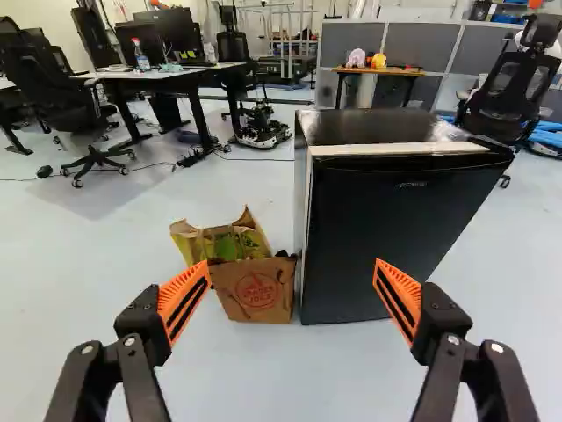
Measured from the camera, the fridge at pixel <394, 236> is 59.5cm away.
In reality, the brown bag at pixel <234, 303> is 32.1cm wide.
